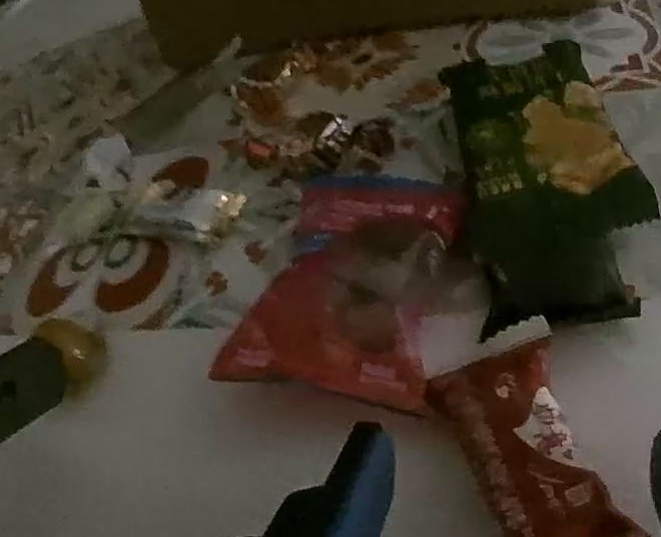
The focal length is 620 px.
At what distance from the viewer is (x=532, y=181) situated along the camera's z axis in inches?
6.40

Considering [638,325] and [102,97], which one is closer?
[638,325]

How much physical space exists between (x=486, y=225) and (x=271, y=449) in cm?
8.3

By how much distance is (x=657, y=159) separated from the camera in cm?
17.9

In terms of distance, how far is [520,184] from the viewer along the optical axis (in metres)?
0.163

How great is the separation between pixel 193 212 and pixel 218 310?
0.135 ft

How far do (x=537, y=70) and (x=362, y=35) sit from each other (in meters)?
0.124

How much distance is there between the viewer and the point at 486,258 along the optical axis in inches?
6.32

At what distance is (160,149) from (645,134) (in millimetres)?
209

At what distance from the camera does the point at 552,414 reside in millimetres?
117

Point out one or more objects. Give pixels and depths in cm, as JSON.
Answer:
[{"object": "bar", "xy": [534, 461], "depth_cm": 11.2}]

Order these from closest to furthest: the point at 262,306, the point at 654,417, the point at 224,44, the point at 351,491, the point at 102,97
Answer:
1. the point at 351,491
2. the point at 654,417
3. the point at 262,306
4. the point at 224,44
5. the point at 102,97

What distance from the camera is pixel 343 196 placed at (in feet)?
0.617

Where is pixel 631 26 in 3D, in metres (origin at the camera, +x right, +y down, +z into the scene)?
(0.128, -0.110, 0.237)

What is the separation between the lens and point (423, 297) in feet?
0.509

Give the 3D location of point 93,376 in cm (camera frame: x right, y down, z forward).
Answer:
(-8.3, 3.5, 19.8)

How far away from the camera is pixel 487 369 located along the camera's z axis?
0.431ft

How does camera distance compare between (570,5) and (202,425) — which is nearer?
(202,425)
